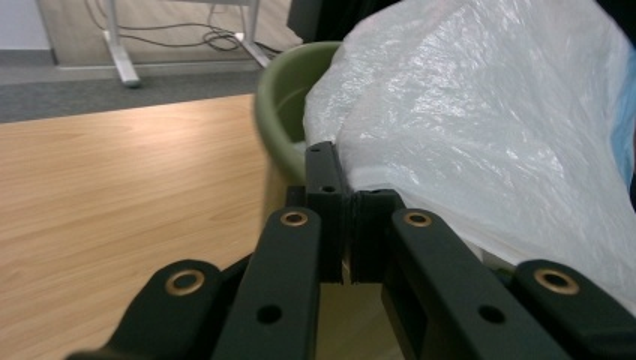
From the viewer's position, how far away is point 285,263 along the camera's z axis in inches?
2.46

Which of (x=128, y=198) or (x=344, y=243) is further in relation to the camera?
(x=128, y=198)

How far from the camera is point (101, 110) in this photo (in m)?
1.311

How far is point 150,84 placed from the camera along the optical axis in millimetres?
1522

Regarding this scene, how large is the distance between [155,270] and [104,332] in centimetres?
5.8

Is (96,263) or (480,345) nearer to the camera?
(480,345)

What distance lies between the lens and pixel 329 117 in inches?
5.66

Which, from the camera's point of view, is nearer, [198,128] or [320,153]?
[320,153]

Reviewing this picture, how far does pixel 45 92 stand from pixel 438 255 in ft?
5.594

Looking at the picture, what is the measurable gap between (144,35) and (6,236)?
1.902 m

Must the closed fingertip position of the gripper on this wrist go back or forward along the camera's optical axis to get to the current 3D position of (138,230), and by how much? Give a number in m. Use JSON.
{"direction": "forward", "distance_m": 0.201}

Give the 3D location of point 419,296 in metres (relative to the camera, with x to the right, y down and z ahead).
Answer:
(0.019, 0.022, 0.062)

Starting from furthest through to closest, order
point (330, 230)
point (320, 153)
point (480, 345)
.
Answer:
point (320, 153) > point (330, 230) > point (480, 345)

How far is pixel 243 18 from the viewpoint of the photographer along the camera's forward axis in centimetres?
206.6

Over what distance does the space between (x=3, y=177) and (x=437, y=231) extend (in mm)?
405

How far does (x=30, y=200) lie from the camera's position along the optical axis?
0.990ft

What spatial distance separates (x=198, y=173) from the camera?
1.247 feet

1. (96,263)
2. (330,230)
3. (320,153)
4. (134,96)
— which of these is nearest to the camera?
(330,230)

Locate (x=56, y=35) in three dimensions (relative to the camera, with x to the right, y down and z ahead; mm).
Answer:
(-1262, -699, 1558)

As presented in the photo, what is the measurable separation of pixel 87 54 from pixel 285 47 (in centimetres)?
113.3

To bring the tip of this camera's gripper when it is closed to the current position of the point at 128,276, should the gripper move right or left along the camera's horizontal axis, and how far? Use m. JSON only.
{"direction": "left", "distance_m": 0.167}

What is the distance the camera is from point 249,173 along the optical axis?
40.3 cm

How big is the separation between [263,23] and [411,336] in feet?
8.638

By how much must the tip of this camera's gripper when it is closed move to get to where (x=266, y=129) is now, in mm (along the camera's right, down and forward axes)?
(-28, -19, 42)

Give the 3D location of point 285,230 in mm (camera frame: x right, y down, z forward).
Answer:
(-7, 11, 73)

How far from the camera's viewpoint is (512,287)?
60mm

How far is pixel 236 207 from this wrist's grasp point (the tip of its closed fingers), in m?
0.271
